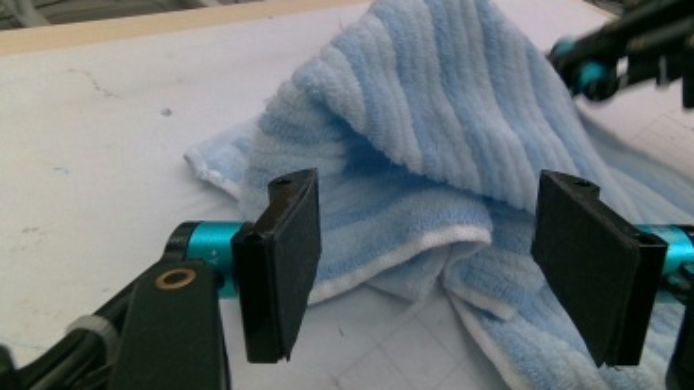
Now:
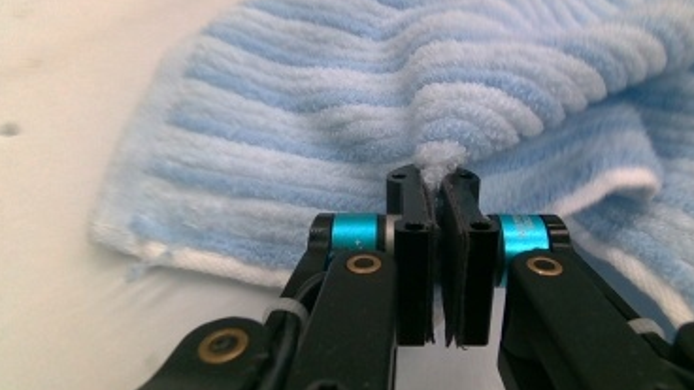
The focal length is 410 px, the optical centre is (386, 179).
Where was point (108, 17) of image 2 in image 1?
[223, 62]
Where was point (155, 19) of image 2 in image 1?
[253, 66]
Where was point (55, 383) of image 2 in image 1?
hidden
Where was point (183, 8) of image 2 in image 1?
[271, 62]
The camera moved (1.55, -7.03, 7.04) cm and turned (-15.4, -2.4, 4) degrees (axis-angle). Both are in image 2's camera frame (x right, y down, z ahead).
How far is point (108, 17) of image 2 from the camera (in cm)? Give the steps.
Match in image 1: (223, 62)
Lens distortion: small
With the camera's turn undone = (223, 62) rotated by (15.4, 2.4, -4) degrees = (212, -54)
Disparity in x = 212 - 108 = 104 px
Pixels from centre = 212 - 386 = -174 px
Depth = (focal length × move right - pixels from centre × move ahead) / disparity = (410 × 1.55 - (-174) × 7.04) / 104 = (635.5 - (-1224.96)) / 104 = 1860.46 / 104 = 17.9 cm
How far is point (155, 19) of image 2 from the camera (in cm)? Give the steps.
Match in image 1: (253, 66)
Lens distortion: small
With the camera's turn undone = (253, 66) rotated by (15.4, 2.4, -4) degrees = (245, -52)
Disparity in x = 245 - 155 = 90 px
Pixels from centre = 245 - 386 = -141 px
Depth = (focal length × move right - pixels from centre × move ahead) / disparity = (410 × 1.55 - (-141) × 7.04) / 90 = (635.5 - (-992.64)) / 90 = 1628.14 / 90 = 18.1 cm
